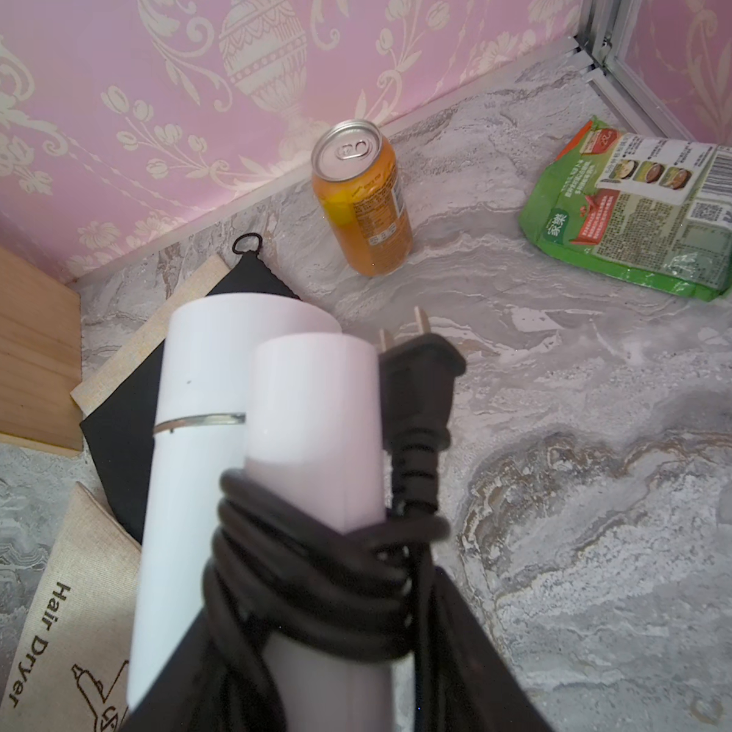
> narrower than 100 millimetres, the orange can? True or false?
true
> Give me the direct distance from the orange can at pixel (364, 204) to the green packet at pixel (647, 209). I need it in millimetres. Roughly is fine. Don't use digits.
two hundred eleven millimetres
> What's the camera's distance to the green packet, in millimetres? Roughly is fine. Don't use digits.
three hundred five millimetres
